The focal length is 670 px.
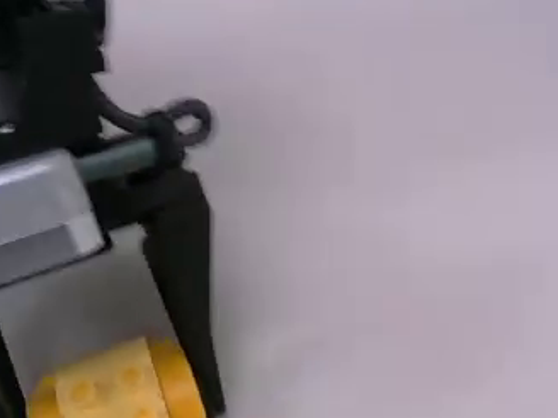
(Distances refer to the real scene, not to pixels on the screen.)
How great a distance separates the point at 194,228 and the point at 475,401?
0.127 meters

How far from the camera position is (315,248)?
300mm

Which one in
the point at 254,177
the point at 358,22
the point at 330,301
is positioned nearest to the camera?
the point at 330,301

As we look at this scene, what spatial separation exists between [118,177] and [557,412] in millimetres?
184

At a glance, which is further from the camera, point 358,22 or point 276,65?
point 358,22

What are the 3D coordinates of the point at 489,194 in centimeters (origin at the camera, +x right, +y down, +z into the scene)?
(10.2, -0.7, 31.9)

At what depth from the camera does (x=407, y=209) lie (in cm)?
31.3

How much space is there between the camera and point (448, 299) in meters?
0.281

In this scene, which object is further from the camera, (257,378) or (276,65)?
(276,65)

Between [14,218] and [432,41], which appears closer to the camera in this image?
[14,218]

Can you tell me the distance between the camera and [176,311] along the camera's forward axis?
22.9 centimetres

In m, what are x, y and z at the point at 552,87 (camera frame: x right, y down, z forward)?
(0.153, -0.068, 0.370)

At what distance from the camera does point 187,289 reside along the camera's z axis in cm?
22.6

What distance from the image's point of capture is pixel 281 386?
0.844ft

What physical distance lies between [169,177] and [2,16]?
6.5 cm

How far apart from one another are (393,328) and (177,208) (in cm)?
10.8

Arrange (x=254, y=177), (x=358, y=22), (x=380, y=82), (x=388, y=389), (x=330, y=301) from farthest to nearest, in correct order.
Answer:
1. (x=358, y=22)
2. (x=380, y=82)
3. (x=254, y=177)
4. (x=330, y=301)
5. (x=388, y=389)

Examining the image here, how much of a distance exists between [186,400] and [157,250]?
51mm

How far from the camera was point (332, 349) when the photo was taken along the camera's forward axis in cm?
26.7

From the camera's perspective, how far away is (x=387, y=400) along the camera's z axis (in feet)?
0.826

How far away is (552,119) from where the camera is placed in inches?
13.87

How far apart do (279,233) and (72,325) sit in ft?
0.319

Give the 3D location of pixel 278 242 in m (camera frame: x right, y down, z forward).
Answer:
(0.000, 0.015, 0.303)
